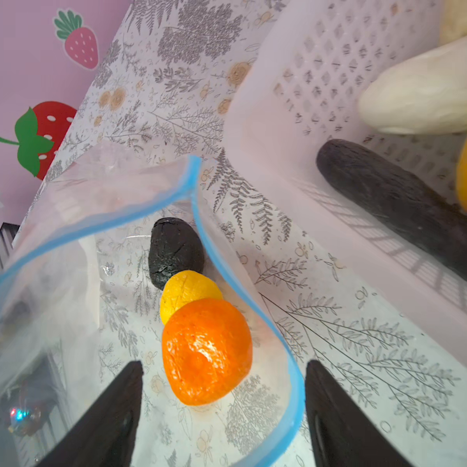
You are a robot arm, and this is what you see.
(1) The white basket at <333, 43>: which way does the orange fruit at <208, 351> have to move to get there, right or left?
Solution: right
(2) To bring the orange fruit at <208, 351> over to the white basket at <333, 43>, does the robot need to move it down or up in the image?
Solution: up
